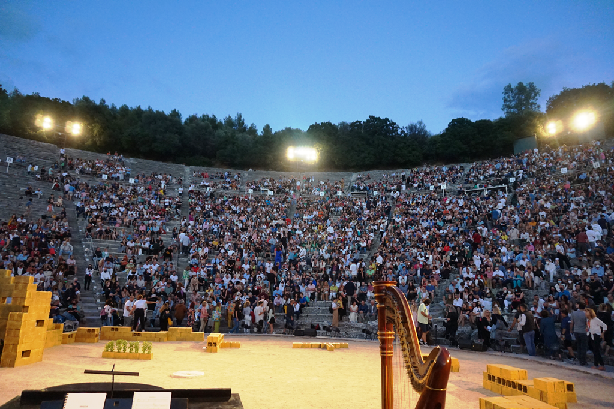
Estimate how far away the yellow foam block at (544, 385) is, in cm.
558.2
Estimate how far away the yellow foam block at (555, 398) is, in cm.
551.6
